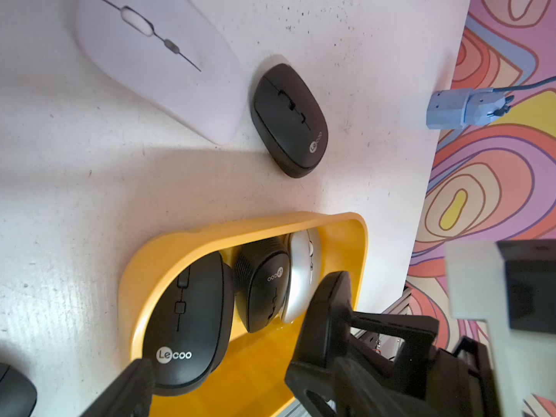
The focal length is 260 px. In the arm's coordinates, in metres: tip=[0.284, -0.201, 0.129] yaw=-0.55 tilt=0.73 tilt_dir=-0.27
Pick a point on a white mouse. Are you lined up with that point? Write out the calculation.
White mouse: at (151, 42)
Where the gripper would land, going straight down: (131, 268)
Error right in the image ~ 0.020 m
Error up in the image ~ 0.127 m
Image right, in the arm's axes = (cos(yaw), sin(yaw)) = (cos(-0.55), sin(-0.55)) = (0.853, -0.523)
Image up, in the arm's axes = (-sin(yaw), cos(yaw)) = (0.523, 0.853)
Move = error right * image right + error up * image up = 0.020 * (0.853, -0.523) + 0.127 * (0.523, 0.853) = (0.083, 0.098) m
Target = tip + move = (0.284, -0.201) + (0.083, 0.098) = (0.367, -0.103) m
Distance to move = sqrt(0.083**2 + 0.098**2) = 0.128 m
Lined up (within 0.02 m)? 0.128 >= 0.02, so no
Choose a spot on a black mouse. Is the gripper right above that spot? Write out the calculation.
Black mouse: at (287, 114)
Where the gripper would land, going straight down: (131, 268)
Error right in the image ~ 0.127 m
Error up in the image ~ 0.099 m
Image right, in the arm's axes = (cos(yaw), sin(yaw)) = (cos(-0.55), sin(-0.55)) = (0.853, -0.523)
Image up, in the arm's axes = (-sin(yaw), cos(yaw)) = (0.523, 0.853)
Move = error right * image right + error up * image up = 0.127 * (0.853, -0.523) + 0.099 * (0.523, 0.853) = (0.160, 0.018) m
Target = tip + move = (0.284, -0.201) + (0.160, 0.018) = (0.444, -0.183) m
Distance to move = sqrt(0.160**2 + 0.018**2) = 0.161 m
Lined up (within 0.02 m)? 0.161 >= 0.02, so no
